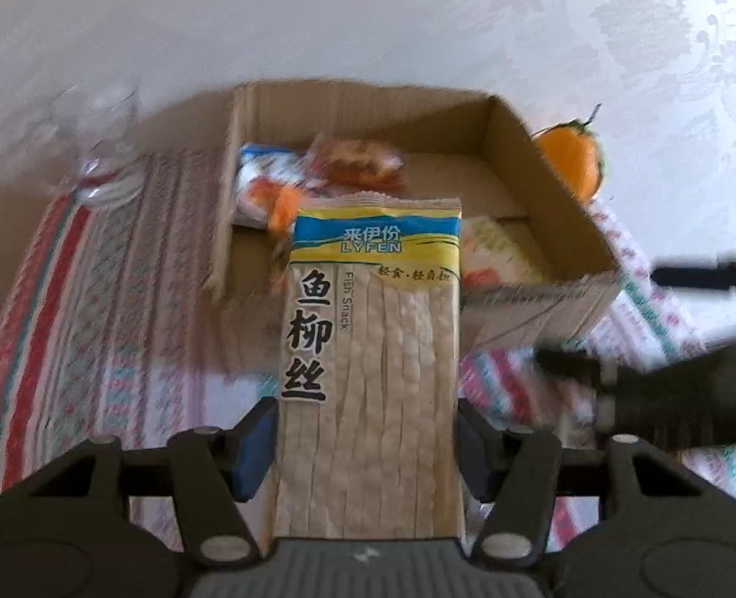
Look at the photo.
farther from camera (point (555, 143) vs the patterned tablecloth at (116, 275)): point (555, 143)
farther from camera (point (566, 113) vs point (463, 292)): point (566, 113)
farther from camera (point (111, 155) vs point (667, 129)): point (667, 129)
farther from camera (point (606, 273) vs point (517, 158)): point (517, 158)
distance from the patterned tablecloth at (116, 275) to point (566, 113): 47.4 centimetres
